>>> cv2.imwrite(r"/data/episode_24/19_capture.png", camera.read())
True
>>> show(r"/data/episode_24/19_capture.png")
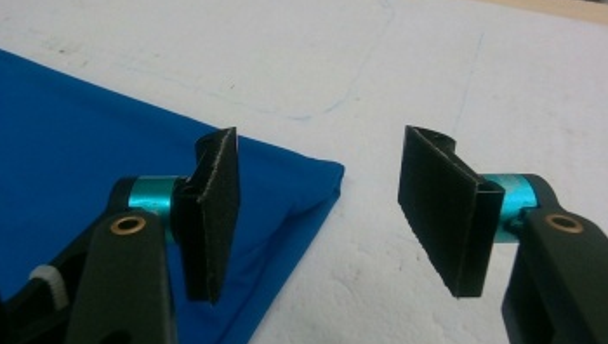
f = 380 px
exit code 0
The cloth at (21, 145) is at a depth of 22.1 cm.
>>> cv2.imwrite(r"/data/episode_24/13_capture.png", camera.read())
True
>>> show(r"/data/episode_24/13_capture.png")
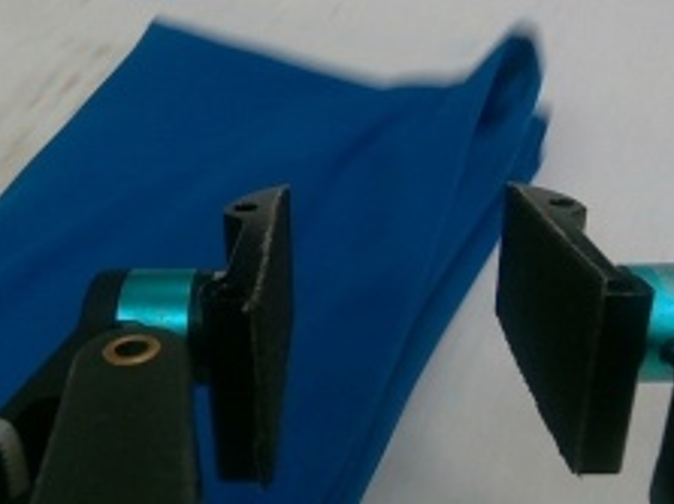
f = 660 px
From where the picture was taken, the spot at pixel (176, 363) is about 6.9 cm away.
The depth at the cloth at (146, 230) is 21.0 cm.
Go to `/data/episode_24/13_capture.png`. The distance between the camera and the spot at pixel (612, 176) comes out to 20.0 cm.
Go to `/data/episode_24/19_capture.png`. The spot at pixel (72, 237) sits 18.4 cm from the camera.
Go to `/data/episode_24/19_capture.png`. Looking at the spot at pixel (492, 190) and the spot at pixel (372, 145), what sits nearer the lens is the spot at pixel (492, 190).
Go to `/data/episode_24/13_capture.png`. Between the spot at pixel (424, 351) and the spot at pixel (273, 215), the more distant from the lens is the spot at pixel (424, 351).
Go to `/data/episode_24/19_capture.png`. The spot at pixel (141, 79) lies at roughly 26.7 cm from the camera.
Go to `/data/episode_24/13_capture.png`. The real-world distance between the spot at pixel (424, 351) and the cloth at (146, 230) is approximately 9.7 cm.
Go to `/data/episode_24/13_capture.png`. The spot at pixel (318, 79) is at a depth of 24.0 cm.
